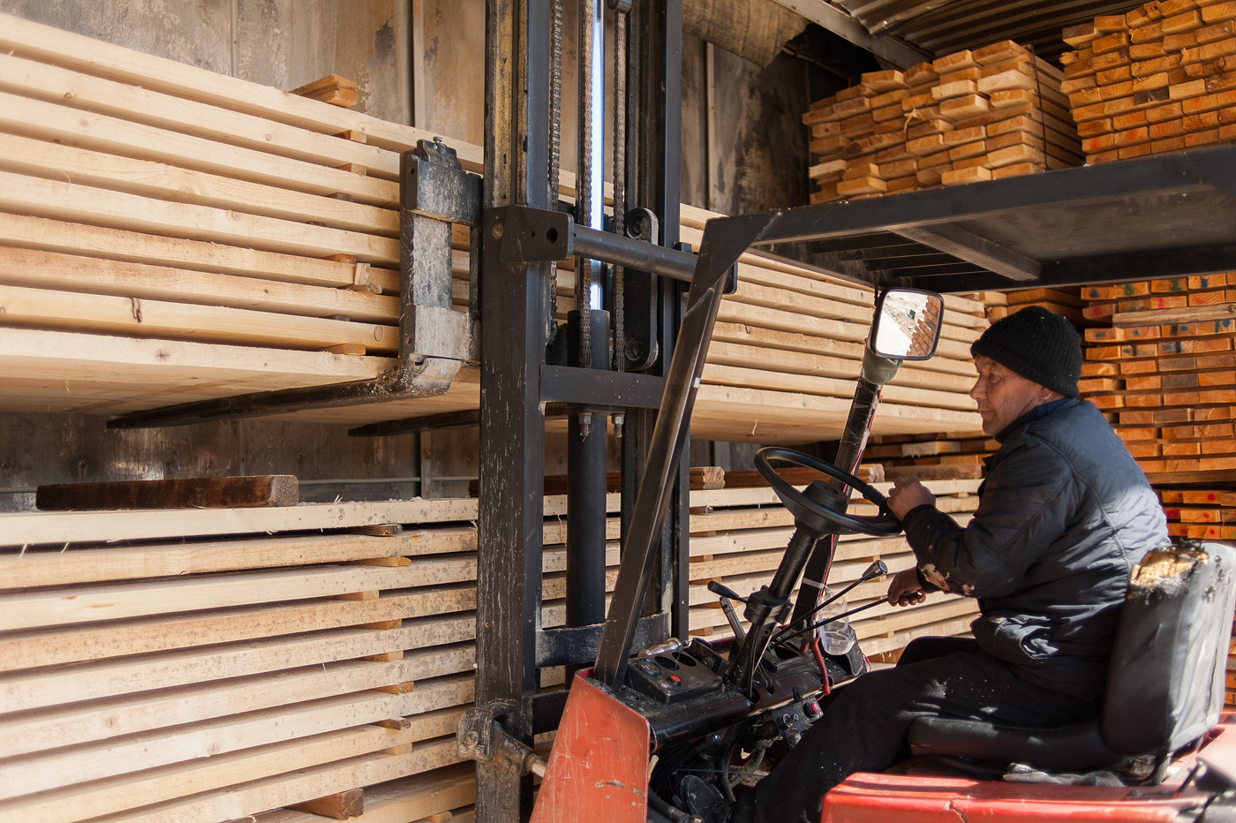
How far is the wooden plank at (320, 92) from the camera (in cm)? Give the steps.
Edges: (294, 88), (355, 104)
Real span ≈ 20.2 cm
Apparent span = √((355 − 294)² + (104 − 88)²) = 63 px
Focal length ≈ 1040 px
Distance = focal length × real span / apparent span = 1040 × 20.2 / 63 = 333.5 cm
